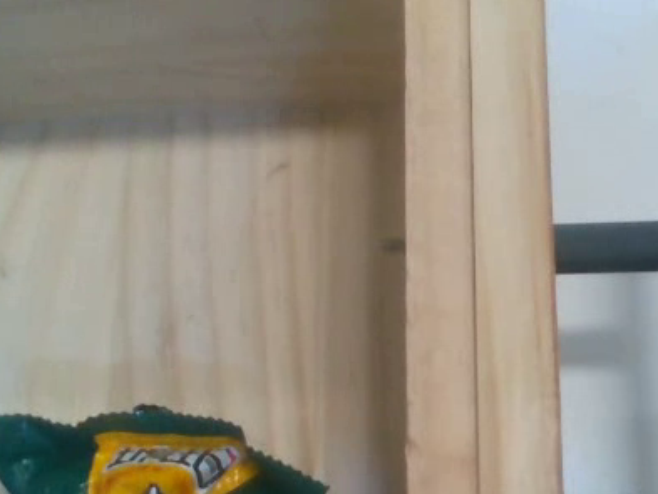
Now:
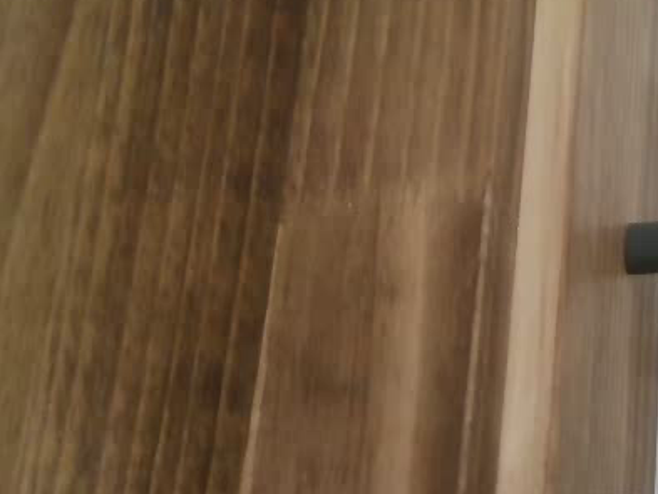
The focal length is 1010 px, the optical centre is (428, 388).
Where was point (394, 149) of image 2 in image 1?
out of view
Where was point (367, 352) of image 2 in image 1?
out of view
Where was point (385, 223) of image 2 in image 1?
out of view
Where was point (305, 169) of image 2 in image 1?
out of view
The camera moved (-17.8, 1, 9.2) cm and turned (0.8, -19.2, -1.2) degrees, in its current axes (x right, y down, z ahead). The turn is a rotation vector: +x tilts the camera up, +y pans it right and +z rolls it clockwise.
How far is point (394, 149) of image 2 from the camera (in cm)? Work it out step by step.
Same point in image 1: out of view, so can't triangulate
Depth by eye ≈ 21.2 cm
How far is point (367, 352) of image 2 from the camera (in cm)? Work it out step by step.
Same point in image 1: out of view, so can't triangulate
Depth by eye ≈ 20.1 cm
